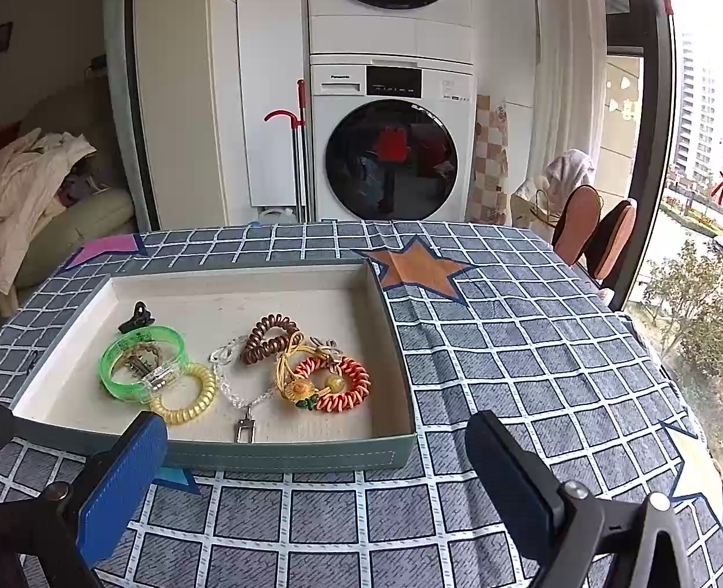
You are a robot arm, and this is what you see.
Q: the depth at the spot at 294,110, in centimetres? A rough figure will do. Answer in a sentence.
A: From the viewpoint of this photo, the spot at 294,110 is 108 centimetres away.
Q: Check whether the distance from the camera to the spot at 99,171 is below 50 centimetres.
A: no
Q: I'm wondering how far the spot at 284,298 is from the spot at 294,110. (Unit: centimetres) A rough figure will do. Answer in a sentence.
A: The distance of the spot at 294,110 from the spot at 284,298 is about 98 centimetres.
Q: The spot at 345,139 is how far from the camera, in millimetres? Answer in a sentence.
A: The camera is separated from the spot at 345,139 by 1207 millimetres.
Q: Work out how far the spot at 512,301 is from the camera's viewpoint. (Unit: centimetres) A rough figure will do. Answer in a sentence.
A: The distance between the lens and the spot at 512,301 is 36 centimetres.
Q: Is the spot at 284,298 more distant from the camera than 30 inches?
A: no
